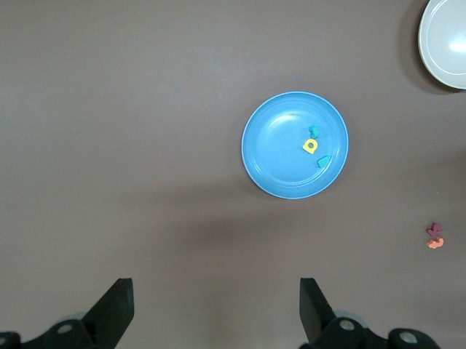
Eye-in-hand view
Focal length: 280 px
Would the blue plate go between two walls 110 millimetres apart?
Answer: no
